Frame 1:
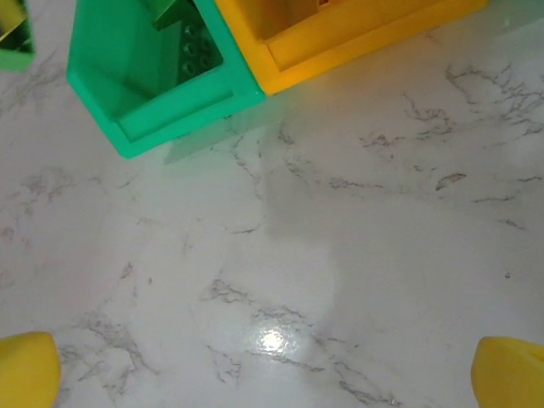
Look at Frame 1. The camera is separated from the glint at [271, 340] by 23.2 centimetres.
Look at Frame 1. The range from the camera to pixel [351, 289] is 21.7 centimetres.
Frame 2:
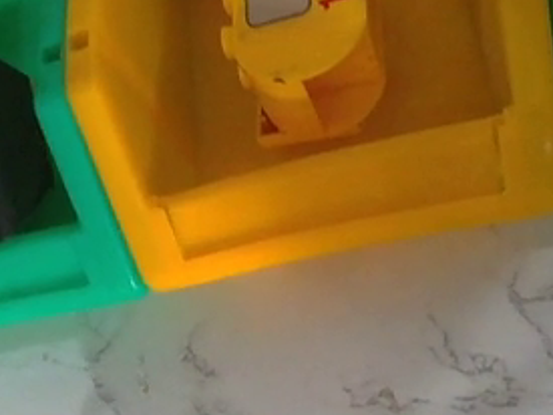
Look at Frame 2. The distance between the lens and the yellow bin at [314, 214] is 22.8 centimetres.
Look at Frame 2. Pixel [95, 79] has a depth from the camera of 21.7 centimetres.
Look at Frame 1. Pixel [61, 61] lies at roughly 45.2 centimetres from the camera.
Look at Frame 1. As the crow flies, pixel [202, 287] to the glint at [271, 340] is 6.0 centimetres.
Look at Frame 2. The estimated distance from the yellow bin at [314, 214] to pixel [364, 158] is 2.1 centimetres.
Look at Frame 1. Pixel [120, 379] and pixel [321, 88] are 23.1 centimetres apart.
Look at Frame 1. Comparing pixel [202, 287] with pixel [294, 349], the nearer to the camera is pixel [294, 349].
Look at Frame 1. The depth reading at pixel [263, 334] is 23.5 centimetres.
